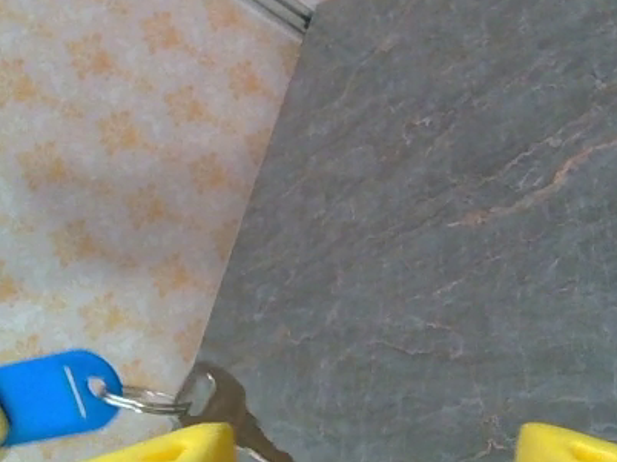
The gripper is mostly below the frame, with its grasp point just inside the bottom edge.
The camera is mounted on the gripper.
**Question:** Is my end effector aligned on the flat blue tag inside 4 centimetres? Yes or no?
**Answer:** no

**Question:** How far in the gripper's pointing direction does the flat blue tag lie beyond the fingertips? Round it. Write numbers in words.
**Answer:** five centimetres

